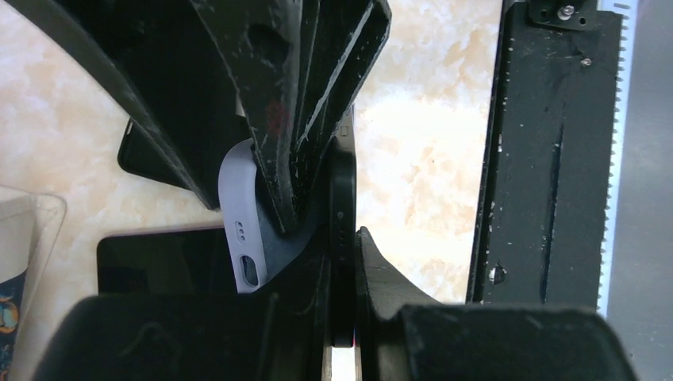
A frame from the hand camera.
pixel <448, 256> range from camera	0.326 m
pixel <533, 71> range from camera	0.338 m
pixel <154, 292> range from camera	0.293 m
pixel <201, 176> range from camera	0.113 m
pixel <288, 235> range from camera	0.118 m
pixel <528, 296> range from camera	0.326 m
